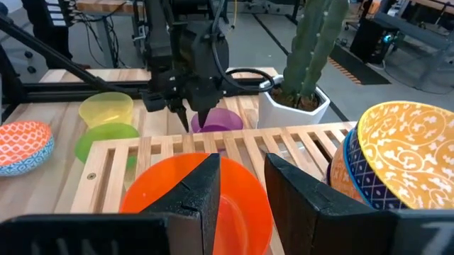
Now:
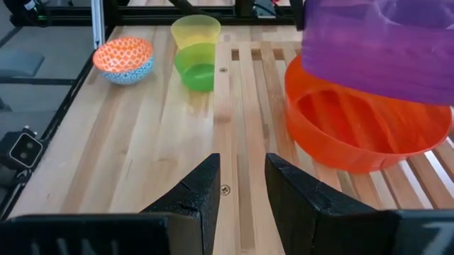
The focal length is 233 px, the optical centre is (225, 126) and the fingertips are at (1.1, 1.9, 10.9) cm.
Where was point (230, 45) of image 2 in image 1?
[108, 144]
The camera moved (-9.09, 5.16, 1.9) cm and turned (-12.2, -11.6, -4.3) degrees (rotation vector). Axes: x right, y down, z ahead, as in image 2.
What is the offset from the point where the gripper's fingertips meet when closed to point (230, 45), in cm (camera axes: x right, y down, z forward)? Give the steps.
Match in image 1: (108, 144)
Lens distortion: small
Without the rotation = (108, 144) rotated by (12.2, 11.6, 4.3) degrees = (162, 88)
Parallax in x = 162 - 230 = -68 px
Pixels from centre = 162 - 225 = -63 px
Depth = (focal length * move right - pixels from centre * move ahead) / parallax = (233 * (-9.09) - (-63) * 1.9) / (-68) = (-2117.97 - (-119.7)) / (-68) = -1998.27 / (-68) = 29.4 cm
Right of the camera = (x - centre x) * depth / focal length = (230 - 225) * 29.4 / 233 = 0.6 cm
Down from the camera = (y - centre y) * depth / focal length = (45 - 126) * 29.4 / 233 = -10.2 cm
Offset = (right, down, depth) - fingertips = (0.6, -10.2, 29.4) - (1.1, 1.9, 10.9) = (-0.5, -12.1, 18.5) cm
Is that point where the fingertips would close? no
